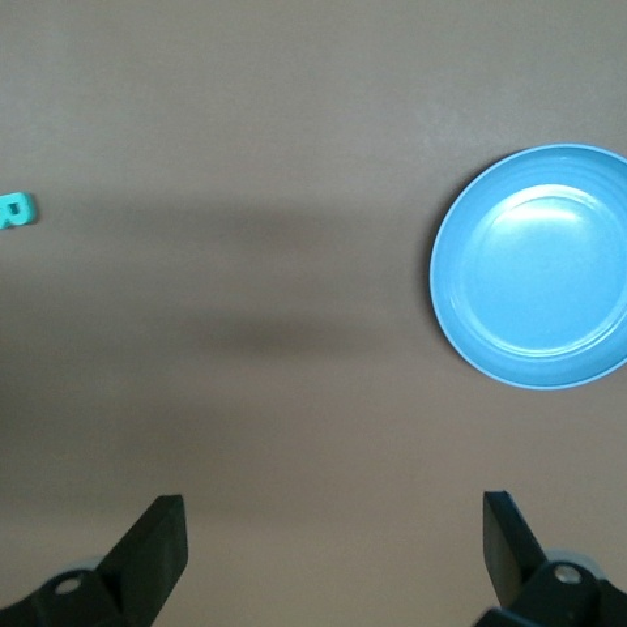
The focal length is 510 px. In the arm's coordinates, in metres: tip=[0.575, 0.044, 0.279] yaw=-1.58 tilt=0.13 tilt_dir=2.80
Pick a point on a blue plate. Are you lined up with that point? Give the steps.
Blue plate: pixel (555, 264)
Where the gripper would land: (366, 307)
Error right in the picture ≈ 0.156 m
Error up in the picture ≈ 0.036 m
Picture right, in the arm's axes = (cos(yaw), sin(yaw)) = (cos(-1.58), sin(-1.58)) = (-0.009, -1.000)
Picture up, in the arm's axes = (-sin(yaw), cos(yaw)) = (1.000, -0.009)
Move = error right × picture right + error up × picture up = 0.156 × (-0.009, -1.000) + 0.036 × (1.000, -0.009) = (0.035, -0.156) m
Goal = tip + move = (0.575, 0.044) + (0.035, -0.156) = (0.610, -0.112) m
Length of the move = √(0.035² + (-0.156)²) = 0.160 m
Lined up (within 0.02 m)? 0.160 ≥ 0.02, so no
